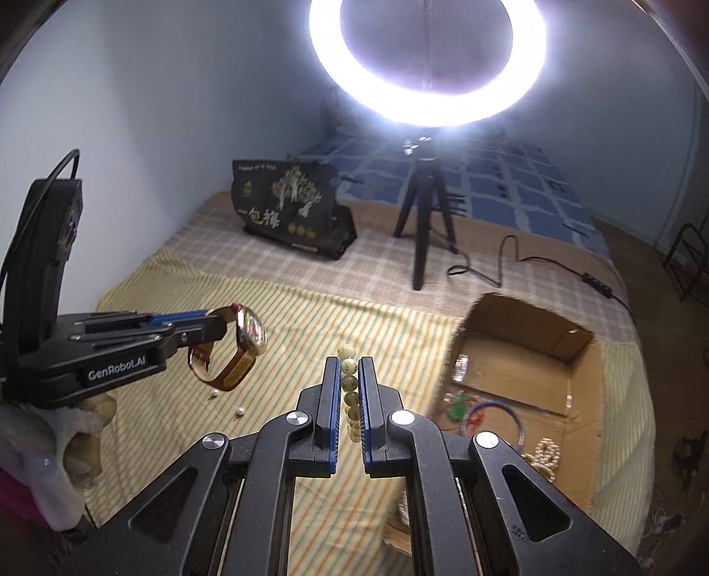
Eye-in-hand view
Q: Find the depth of the point at (172,454). Roughly is fine.
A: 9 in
Q: Length of the straight line joining the tripod @ (423,221) and the point at (492,150)? Roughly is fine.
A: 34 in
Q: Tell me how far into the scene the tripod @ (423,221) sits, measured from the camera. Roughly is fine.
A: 13 in
Q: How far is the black printed bag @ (289,209) from where the picture was taken? Roughly is fine.
A: 16 in
Q: Distance from camera to the point at (492,150): does it exceed 20 in?
A: yes
